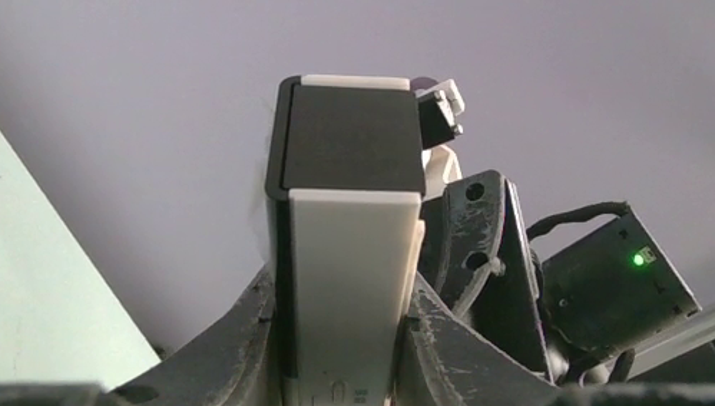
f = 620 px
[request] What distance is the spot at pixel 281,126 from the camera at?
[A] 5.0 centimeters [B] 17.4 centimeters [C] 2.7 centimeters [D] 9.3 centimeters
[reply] [D] 9.3 centimeters
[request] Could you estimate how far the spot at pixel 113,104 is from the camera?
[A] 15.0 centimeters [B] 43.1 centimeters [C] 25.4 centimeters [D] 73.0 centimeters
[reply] [D] 73.0 centimeters
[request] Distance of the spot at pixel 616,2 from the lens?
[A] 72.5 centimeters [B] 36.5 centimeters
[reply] [A] 72.5 centimeters
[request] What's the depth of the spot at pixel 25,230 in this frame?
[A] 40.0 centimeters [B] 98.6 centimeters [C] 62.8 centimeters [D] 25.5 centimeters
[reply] [C] 62.8 centimeters
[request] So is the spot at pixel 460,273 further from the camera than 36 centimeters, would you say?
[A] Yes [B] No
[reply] [B] No
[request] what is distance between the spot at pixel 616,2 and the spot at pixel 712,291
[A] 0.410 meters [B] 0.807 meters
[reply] [A] 0.410 meters
